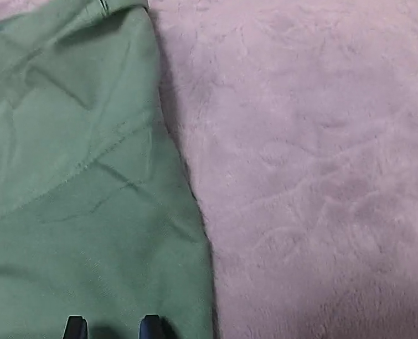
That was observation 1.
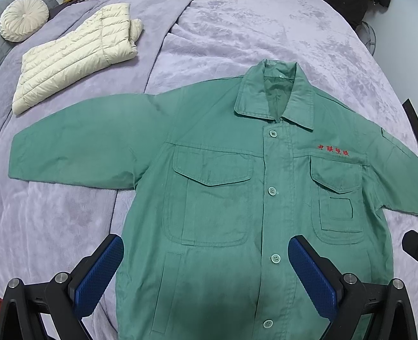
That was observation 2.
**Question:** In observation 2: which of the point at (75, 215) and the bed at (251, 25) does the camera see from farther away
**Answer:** The bed at (251, 25)

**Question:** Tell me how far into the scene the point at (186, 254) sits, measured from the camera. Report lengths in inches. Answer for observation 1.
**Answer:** 5.0 inches

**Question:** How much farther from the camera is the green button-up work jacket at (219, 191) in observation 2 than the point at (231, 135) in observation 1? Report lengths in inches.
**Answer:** 6.7 inches

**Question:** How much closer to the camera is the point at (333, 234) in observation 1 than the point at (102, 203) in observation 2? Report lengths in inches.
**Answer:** 7.2 inches

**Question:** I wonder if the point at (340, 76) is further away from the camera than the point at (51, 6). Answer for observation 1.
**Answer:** No

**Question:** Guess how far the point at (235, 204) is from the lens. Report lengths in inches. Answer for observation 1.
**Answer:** 5.3 inches

